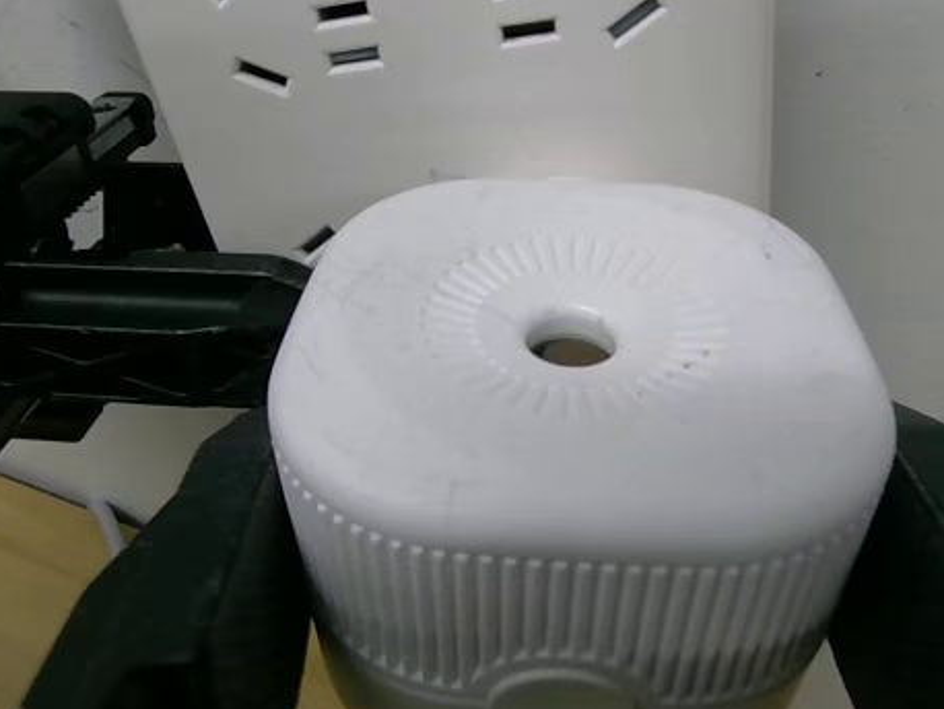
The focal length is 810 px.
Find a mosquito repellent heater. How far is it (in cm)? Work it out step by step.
Pixel: (586, 419)
Opposite edges: (283, 484), (883, 484)
Apparent span = 883 - 283 = 600 px
Physical span ~ 5.1 cm
Distance = focal length * physical span / apparent span = 810 * 5.1 / 600 = 6.9 cm
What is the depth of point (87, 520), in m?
0.39
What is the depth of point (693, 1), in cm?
10.2
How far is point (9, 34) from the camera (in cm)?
23.0
